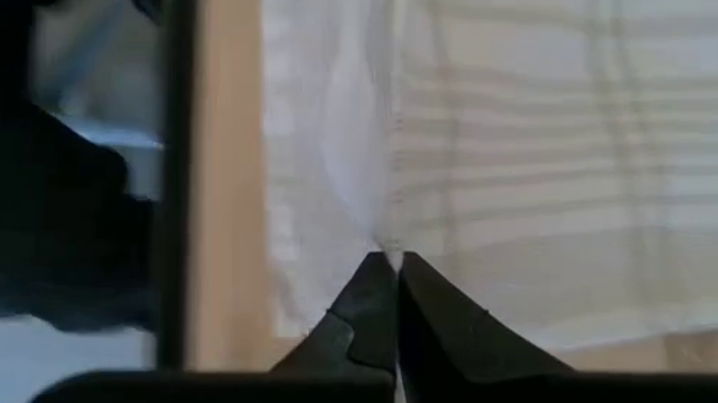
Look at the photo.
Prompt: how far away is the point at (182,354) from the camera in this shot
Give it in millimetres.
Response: About 194 millimetres.

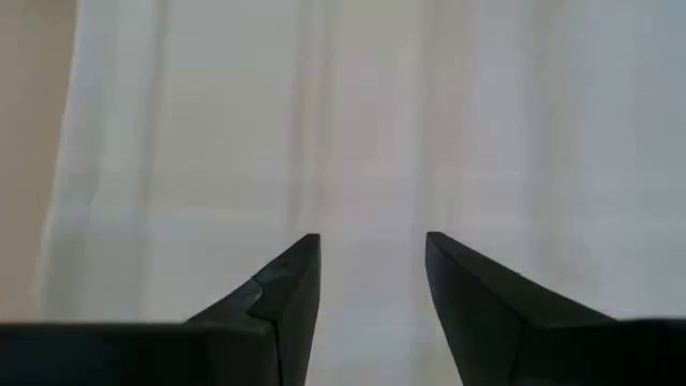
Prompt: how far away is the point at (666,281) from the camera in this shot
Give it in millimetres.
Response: About 190 millimetres.

